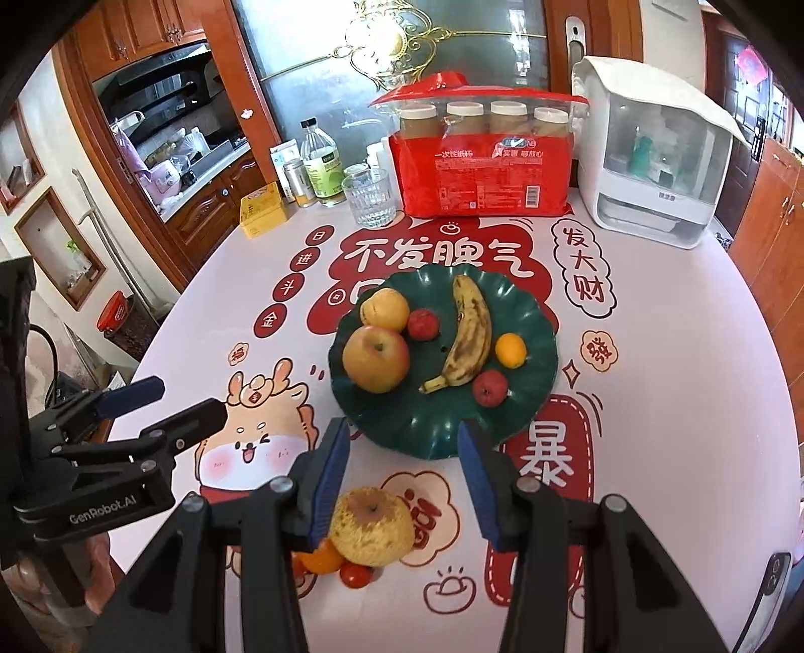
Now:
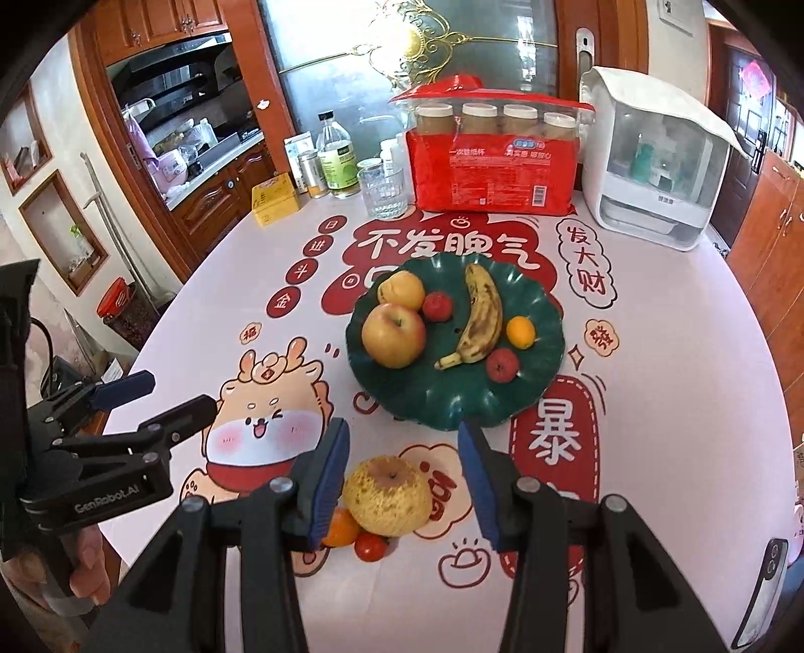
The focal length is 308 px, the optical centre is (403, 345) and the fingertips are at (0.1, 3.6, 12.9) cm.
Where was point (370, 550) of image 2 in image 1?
[354, 577]
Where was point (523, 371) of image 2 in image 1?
[514, 391]
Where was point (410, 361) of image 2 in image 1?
[393, 386]
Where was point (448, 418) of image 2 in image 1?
[431, 447]
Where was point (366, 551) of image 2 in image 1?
[350, 579]
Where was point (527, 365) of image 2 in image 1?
[517, 386]
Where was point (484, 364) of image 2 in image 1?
[470, 387]
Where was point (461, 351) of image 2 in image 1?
[446, 374]
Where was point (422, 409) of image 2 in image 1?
[406, 437]
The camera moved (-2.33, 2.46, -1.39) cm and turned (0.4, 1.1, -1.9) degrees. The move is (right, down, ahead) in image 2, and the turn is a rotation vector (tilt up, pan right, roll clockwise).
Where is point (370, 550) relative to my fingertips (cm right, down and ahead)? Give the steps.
Same point in image 1: (354, 577)
Lens distortion: too large to triangulate
Estimated depth ≈ 20.8 cm
Right of the camera ≈ -2.7 cm
Down from the camera ≈ 16.6 cm
From the fingertips = (right, down, depth) - fingertips = (-2.7, 16.6, 20.8) - (0.1, 3.6, 12.9) = (-2.8, 13.0, 7.9) cm
Between the fingers? no
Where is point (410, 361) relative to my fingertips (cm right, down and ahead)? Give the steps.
Same point in image 1: (393, 386)
Lens distortion: small
With the camera's turn undone = (393, 386) rotated by (-0.4, -1.1, 1.9) degrees = (386, 388)
Shift in y = 388 - 361 = 27 px
Pixels from centre = 388 - 345 = 43 px
Depth = (focal length * move down - pixels from centre * move ahead) / shift = (308 * 2.46 - 43 * (-1.39)) / 27 = (757.68 - (-59.77)) / 27 = 817.45 / 27 = 30.3 cm
Right of the camera = (x - centre x) * depth / focal length = (410 - 403) * 30.3 / 308 = 0.7 cm
Down from the camera = (y - centre y) * depth / focal length = (361 - 345) * 30.3 / 308 = 1.6 cm
From the fingertips = (right, down, depth) - fingertips = (0.7, 1.6, 30.3) - (0.1, 3.6, 12.9) = (0.6, -2.0, 17.4) cm
Between the fingers? no
